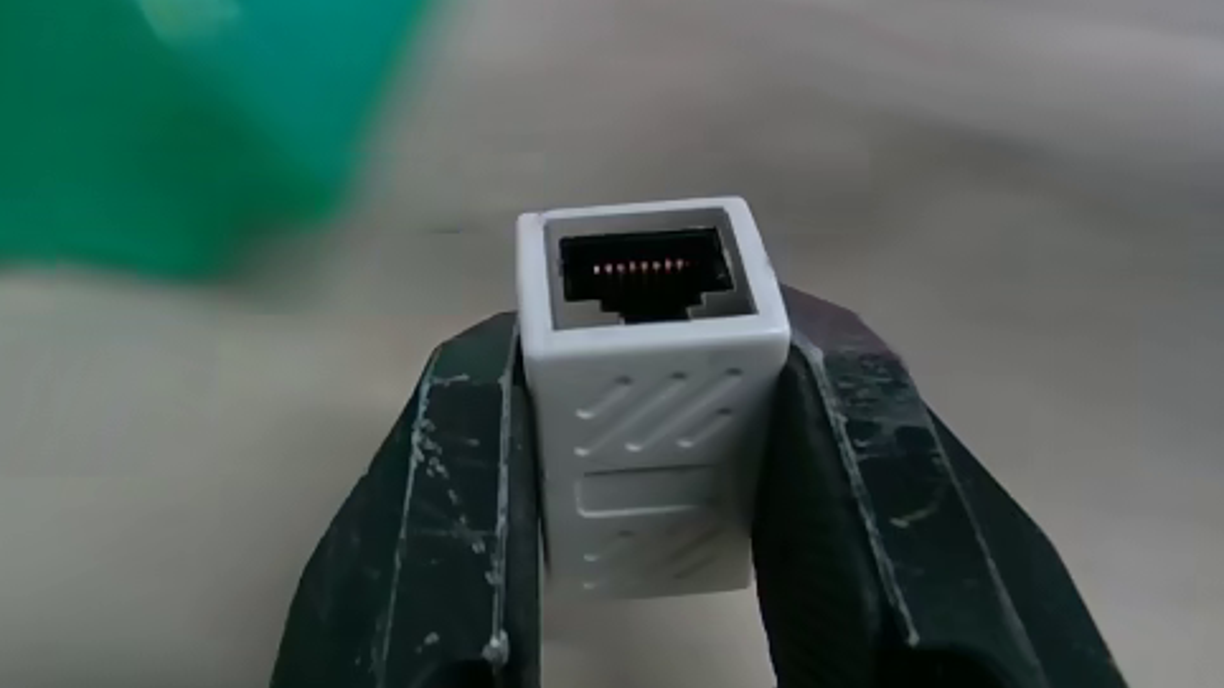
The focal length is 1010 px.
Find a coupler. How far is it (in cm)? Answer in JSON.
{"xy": [648, 387], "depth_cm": 7.8}
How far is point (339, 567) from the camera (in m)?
0.063
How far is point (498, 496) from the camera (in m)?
0.065
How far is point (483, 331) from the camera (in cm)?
8.3
